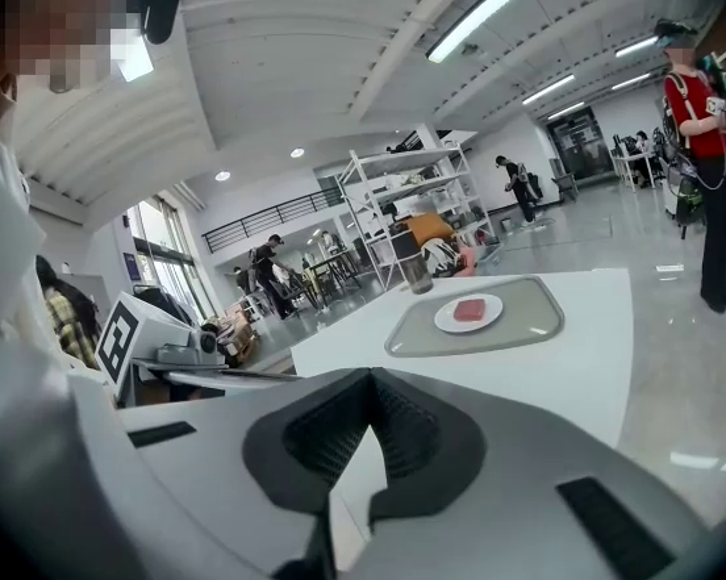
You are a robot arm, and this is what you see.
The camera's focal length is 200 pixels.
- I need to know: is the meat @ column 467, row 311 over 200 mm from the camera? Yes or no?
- yes
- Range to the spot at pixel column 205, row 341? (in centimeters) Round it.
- About 16 cm from the camera.
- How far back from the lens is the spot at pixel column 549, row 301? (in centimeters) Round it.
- About 31 cm from the camera.
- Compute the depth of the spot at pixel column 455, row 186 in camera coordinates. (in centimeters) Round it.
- Its depth is about 291 cm.
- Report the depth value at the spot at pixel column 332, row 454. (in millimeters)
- Around 79 mm.
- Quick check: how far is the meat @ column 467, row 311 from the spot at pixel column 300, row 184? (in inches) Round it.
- The distance is about 226 in.
